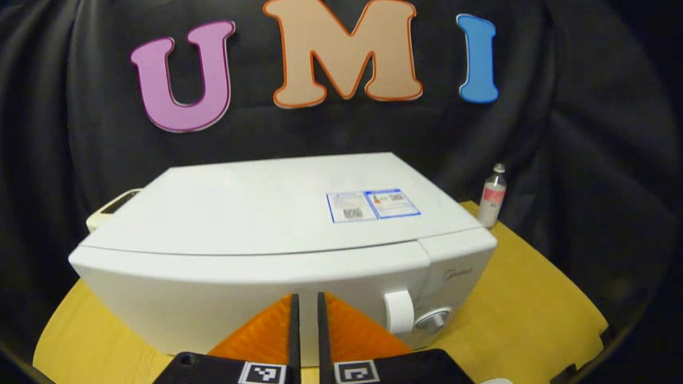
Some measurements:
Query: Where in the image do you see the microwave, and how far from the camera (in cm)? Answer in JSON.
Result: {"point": [282, 243], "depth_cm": 18.6}
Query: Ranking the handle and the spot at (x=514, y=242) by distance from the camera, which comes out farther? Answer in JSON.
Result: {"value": "spot at (x=514, y=242)"}
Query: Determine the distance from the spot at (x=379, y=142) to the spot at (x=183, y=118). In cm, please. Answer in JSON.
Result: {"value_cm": 48.0}
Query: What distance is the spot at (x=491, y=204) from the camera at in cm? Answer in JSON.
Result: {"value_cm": 54.1}
